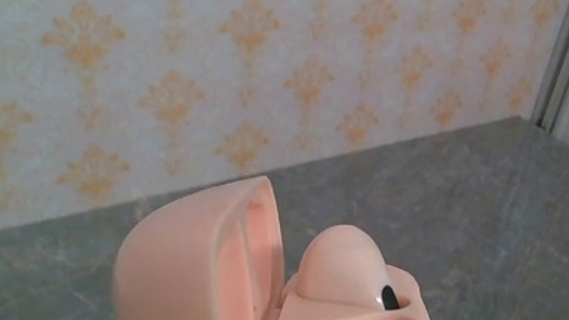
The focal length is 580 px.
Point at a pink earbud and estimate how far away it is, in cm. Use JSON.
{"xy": [344, 270], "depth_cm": 8.0}
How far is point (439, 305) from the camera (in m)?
0.48
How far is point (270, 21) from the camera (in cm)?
53.6
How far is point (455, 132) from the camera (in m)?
0.77
